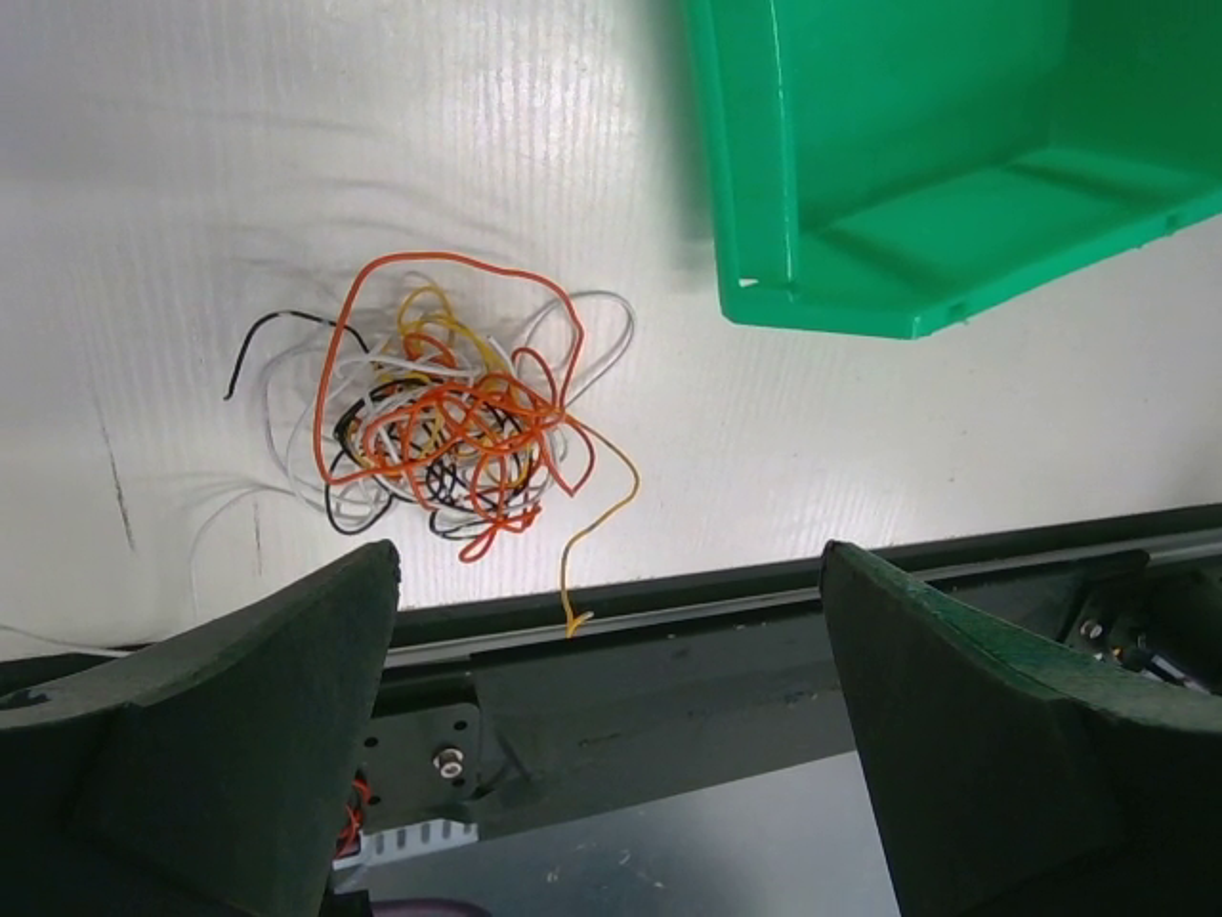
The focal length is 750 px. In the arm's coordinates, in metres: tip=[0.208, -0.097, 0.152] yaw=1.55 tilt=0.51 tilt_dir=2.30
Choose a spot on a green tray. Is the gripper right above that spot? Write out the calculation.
Green tray: at (923, 161)
Spot straight below the gripper: (463, 333)
Offset right in the image ≈ 0.187 m
Offset up in the image ≈ 0.043 m
Image right, in the arm's axes = (cos(yaw), sin(yaw)) = (cos(1.55), sin(1.55)) = (0.021, 1.000)
Image up, in the arm's axes = (-sin(yaw), cos(yaw)) = (-1.000, 0.021)
Move = offset right · image right + offset up · image up = 0.187 · (0.021, 1.000) + 0.043 · (-1.000, 0.021) = (-0.039, 0.188) m
Target = tip + move = (0.208, -0.097) + (-0.039, 0.188) = (0.169, 0.091) m
Length of the move = √((-0.039)² + 0.188²) = 0.192 m
Lined up (within 0.02 m)? 0.192 ≥ 0.02, so no
